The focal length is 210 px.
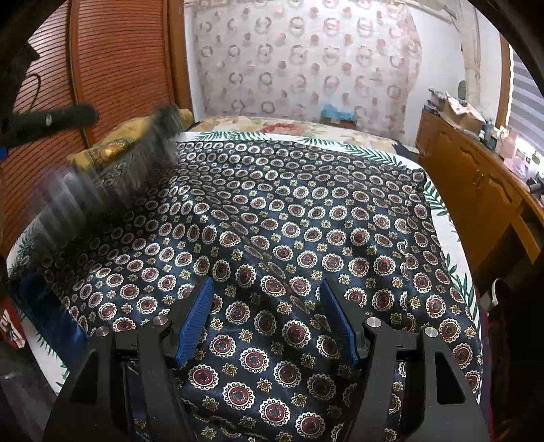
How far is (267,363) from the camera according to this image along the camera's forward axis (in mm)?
89

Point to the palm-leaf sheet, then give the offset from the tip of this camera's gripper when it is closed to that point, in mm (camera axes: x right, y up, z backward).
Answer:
[439, 201], offset (231, 69, -80)

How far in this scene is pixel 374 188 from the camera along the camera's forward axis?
0.19 meters

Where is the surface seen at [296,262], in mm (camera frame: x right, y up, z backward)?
(22, -27, -149)

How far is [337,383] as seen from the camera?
0.08 m

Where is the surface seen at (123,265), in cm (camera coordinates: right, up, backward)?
(-12.0, -3.4, -14.3)

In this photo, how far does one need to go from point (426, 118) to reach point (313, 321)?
7.448 ft

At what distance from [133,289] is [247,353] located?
0.307 ft

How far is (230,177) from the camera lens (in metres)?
0.24

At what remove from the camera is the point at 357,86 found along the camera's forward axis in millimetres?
1529

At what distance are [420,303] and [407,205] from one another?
10.6 cm

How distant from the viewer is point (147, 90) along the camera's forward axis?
91.0cm

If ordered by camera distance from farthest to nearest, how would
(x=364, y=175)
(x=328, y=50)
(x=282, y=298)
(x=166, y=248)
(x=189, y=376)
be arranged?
(x=328, y=50)
(x=364, y=175)
(x=166, y=248)
(x=282, y=298)
(x=189, y=376)

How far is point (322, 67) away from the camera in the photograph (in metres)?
1.51

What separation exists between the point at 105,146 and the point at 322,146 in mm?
396

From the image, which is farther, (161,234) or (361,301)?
(161,234)

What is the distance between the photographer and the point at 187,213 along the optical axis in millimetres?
177

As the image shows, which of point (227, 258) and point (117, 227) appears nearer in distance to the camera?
point (227, 258)
